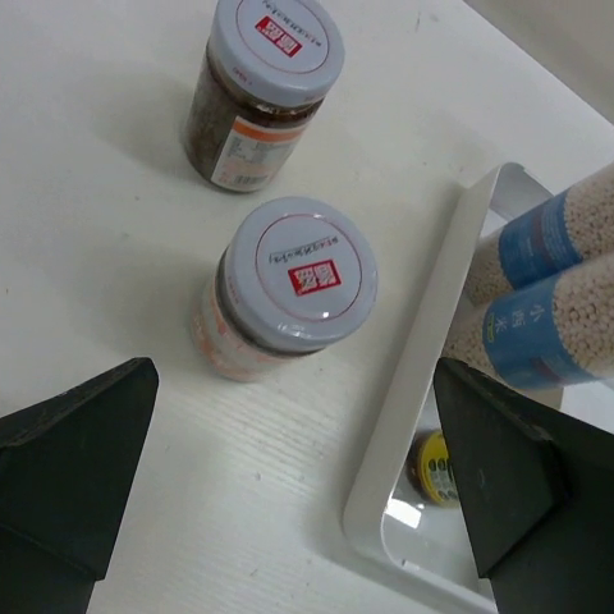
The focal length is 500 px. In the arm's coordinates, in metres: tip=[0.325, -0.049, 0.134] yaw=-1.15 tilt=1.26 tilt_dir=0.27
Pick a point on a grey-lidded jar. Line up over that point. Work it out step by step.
Grey-lidded jar: pixel (291, 291)
Where the gripper would land: (202, 420)
Gap right in the picture ≈ 0.010 m
Gap up in the picture ≈ 0.037 m
Picture right, in the arm's axes = (cos(yaw), sin(yaw)) = (cos(-1.15), sin(-1.15)) = (0.408, -0.913)
Picture up, in the arm's axes = (-sin(yaw), cos(yaw)) = (0.913, 0.408)
Move = gap right · picture right + gap up · picture up = 0.010 · (0.408, -0.913) + 0.037 · (0.913, 0.408) = (0.038, 0.006) m
Goal = tip + move = (0.325, -0.049) + (0.038, 0.006) = (0.363, -0.043) m
Length of the move = √(0.038² + 0.006²) = 0.038 m
Already lined up (within 0.02 m)? 0.038 ≥ 0.02, so no
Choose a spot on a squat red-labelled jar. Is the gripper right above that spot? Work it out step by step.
Squat red-labelled jar: pixel (274, 51)
Where the gripper would land: (202, 420)
Gap right in the picture ≈ -0.001 m
Gap up in the picture ≈ 0.146 m
Picture right, in the arm's axes = (cos(yaw), sin(yaw)) = (cos(-1.15), sin(-1.15)) = (0.408, -0.913)
Picture up, in the arm's axes = (-sin(yaw), cos(yaw)) = (0.913, 0.408)
Move = gap right · picture right + gap up · picture up = -0.001 · (0.408, -0.913) + 0.146 · (0.913, 0.408) = (0.133, 0.060) m
Goal = tip + move = (0.325, -0.049) + (0.133, 0.060) = (0.458, 0.011) m
Length of the move = √(0.133² + 0.060²) = 0.146 m
Lined up (within 0.02 m)? 0.146 ≥ 0.02, so no
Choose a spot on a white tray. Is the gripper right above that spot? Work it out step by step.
White tray: pixel (413, 537)
Where the gripper would land: (202, 420)
Gap right in the picture ≈ 0.123 m
Gap up in the picture ≈ -0.060 m
Picture right, in the arm's axes = (cos(yaw), sin(yaw)) = (cos(-1.15), sin(-1.15)) = (0.408, -0.913)
Picture up, in the arm's axes = (-sin(yaw), cos(yaw)) = (0.913, 0.408)
Move = gap right · picture right + gap up · picture up = 0.123 · (0.408, -0.913) + (-0.060) · (0.913, 0.408) = (-0.005, -0.137) m
Goal = tip + move = (0.325, -0.049) + (-0.005, -0.137) = (0.320, -0.186) m
Length of the move = √((-0.005)² + (-0.137)²) = 0.137 m
Lined up (within 0.02 m)? 0.137 ≥ 0.02, so no
